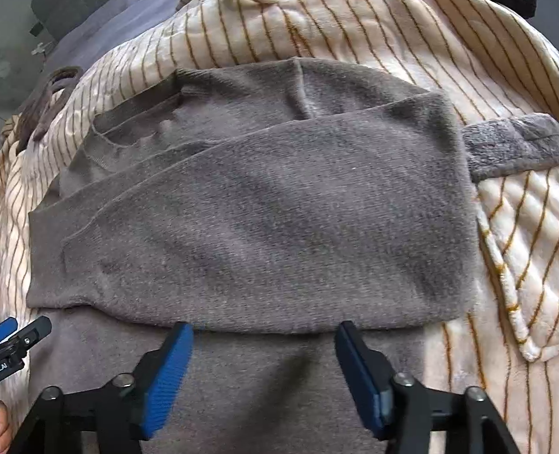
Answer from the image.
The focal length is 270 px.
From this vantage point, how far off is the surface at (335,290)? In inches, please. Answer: 5.2 in, roughly.
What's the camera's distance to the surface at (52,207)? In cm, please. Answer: About 24.6 cm from the camera.
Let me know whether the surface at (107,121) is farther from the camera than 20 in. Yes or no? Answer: no
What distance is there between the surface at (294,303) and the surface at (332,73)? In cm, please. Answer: About 15.7 cm apart.
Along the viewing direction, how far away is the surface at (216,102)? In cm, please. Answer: The camera is 19.8 cm from the surface at (216,102).
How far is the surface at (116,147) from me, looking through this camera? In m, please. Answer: 0.229 m from the camera.
